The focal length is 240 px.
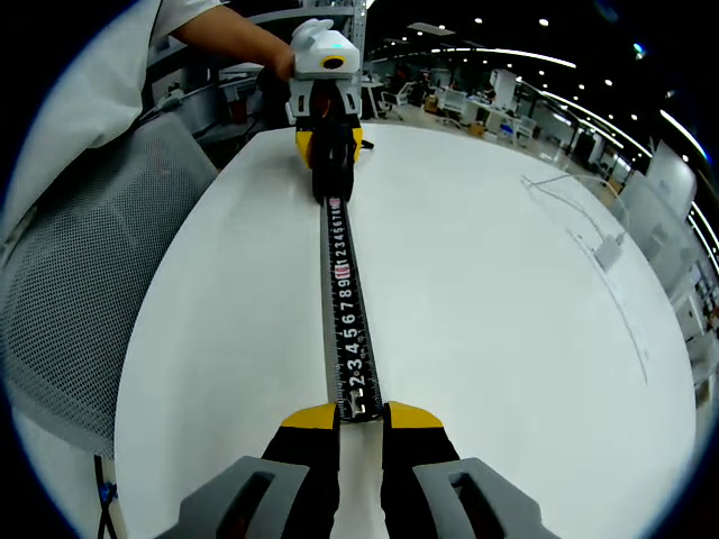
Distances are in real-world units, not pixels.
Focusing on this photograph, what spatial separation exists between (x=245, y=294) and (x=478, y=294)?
7.29 inches

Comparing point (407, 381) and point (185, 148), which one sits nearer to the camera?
point (407, 381)

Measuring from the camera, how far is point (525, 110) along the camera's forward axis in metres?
3.00

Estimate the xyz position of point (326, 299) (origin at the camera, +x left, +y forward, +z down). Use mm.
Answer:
(26, 172, 11)

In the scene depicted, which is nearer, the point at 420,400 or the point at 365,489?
the point at 365,489

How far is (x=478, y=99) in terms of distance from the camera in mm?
2856

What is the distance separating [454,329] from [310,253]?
0.13m

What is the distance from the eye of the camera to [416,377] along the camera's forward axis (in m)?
0.14

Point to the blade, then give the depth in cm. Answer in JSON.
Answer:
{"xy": [345, 321], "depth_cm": 15.4}

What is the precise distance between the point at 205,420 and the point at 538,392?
23.3cm

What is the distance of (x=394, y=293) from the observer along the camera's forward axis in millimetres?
176

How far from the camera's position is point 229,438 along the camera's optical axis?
0.343 feet

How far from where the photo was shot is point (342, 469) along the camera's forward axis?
102 mm

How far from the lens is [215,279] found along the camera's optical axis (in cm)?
17.4

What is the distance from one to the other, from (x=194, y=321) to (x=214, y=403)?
67mm

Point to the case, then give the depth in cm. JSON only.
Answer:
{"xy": [331, 167], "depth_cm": 22.4}

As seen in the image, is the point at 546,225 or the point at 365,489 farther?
the point at 546,225

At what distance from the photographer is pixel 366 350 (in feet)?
0.46

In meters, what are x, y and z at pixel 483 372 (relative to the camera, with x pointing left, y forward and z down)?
(-0.083, 0.141, 0.060)
